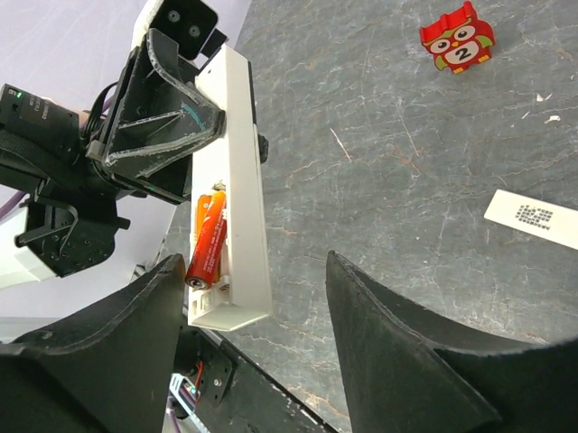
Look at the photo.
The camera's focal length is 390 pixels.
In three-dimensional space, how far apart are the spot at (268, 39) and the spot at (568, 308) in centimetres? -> 61.9 cm
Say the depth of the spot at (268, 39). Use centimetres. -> 71.6 cm
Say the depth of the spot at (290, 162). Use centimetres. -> 57.9 cm
